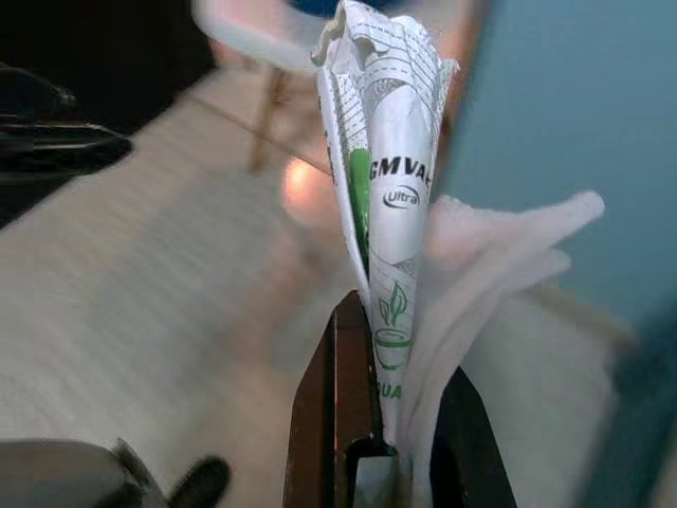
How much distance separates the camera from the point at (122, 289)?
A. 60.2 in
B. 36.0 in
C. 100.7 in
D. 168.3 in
B
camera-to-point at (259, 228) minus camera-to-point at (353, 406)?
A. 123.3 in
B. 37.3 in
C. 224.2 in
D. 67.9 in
B
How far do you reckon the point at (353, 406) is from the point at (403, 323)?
0.6 in
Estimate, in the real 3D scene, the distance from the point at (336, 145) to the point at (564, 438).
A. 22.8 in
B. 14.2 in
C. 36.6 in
C
